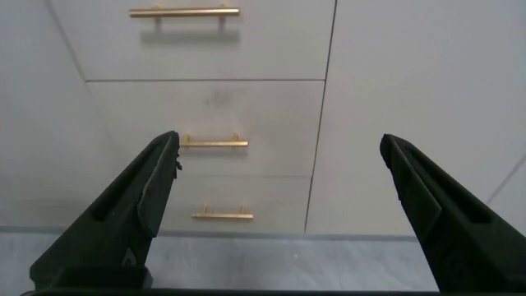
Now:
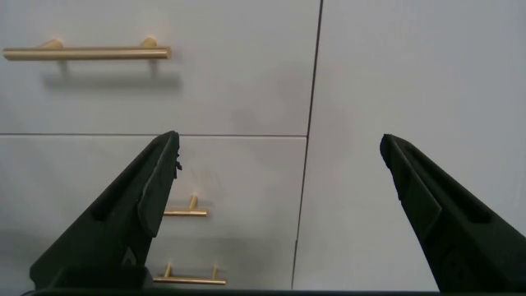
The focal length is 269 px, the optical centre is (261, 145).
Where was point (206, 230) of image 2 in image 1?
[240, 168]
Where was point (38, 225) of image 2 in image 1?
[106, 166]
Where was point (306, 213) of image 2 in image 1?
[320, 151]
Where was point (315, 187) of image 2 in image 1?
[327, 127]
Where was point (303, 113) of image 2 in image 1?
[321, 61]
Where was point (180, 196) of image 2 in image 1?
[224, 134]
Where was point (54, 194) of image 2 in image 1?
[127, 134]
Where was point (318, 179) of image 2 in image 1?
[330, 119]
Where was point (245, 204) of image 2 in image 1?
[273, 141]
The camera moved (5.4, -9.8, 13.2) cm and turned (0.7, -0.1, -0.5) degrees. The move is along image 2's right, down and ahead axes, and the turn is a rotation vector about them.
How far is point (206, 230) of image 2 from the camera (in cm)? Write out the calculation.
In image 1: (240, 168)
Lens distortion: small
With the camera's turn undone = (240, 168) rotated by (-0.7, 0.1, 0.5) degrees = (240, 171)
Shift in y = 171 − 230 = -59 px
Pixels from centre = 171 − 145 = 26 px
Depth = (focal length × move down − pixels from centre × move ahead) ÷ shift = (269 × (-9.8) − 26 × 13.2) ÷ (-59) = (-2636.2 − 343.2) ÷ (-59) = -2979.4 ÷ (-59) = 50.5 cm
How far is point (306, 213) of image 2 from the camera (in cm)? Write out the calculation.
In image 1: (320, 151)
Lens distortion: small
With the camera's turn undone = (320, 151) rotated by (-0.7, 0.1, 0.5) degrees = (320, 155)
Shift in y = 155 − 213 = -58 px
Pixels from centre = 155 − 145 = 10 px
Depth = (focal length × move down − pixels from centre × move ahead) ÷ shift = (269 × (-9.8) − 10 × 13.2) ÷ (-58) = (-2636.2 − 132) ÷ (-58) = -2768.2 ÷ (-58) = 47.7 cm
